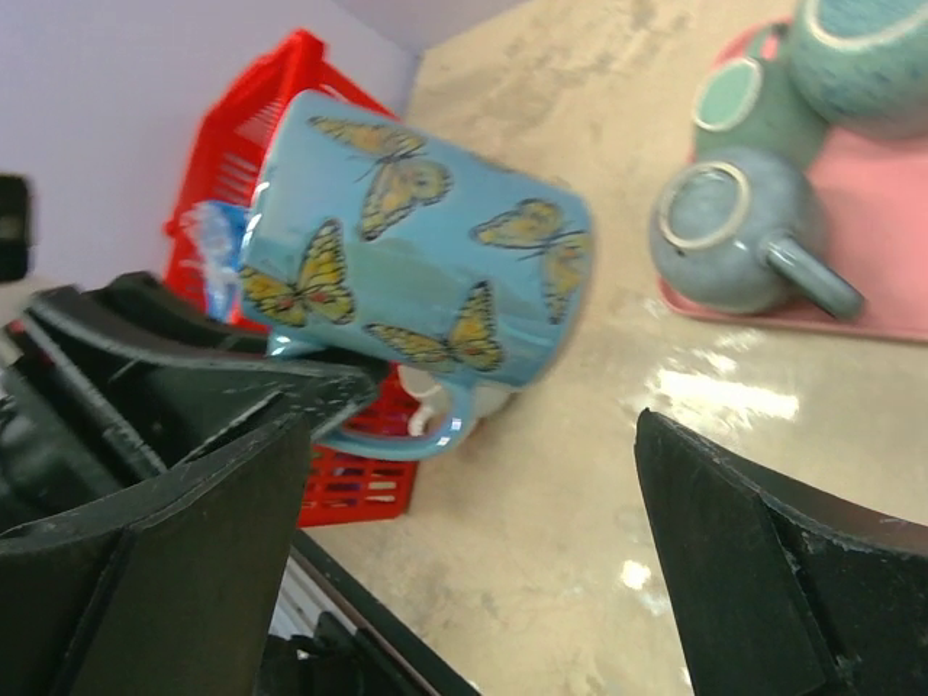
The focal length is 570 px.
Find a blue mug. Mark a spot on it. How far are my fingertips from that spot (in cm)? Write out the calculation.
Where the fingertips would meet: pixel (470, 425), depth ≈ 14.9 cm
Blue mug: pixel (398, 247), depth ≈ 17.5 cm
Ahead = object depth - fingertip depth = 17.5 - 14.9 = 2.6 cm
Right of the fingertips ≈ -2.2 cm
Down from the fingertips ≈ -5.2 cm
Straight-line distance = √(ahead² + right² + down²) = √(2.6² + (-2.2)² + (-5.2)²) = 6.2 cm
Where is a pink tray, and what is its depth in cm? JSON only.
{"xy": [872, 184], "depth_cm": 34.1}
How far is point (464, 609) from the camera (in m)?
0.514
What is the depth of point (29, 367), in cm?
19.5
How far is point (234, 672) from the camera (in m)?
0.103
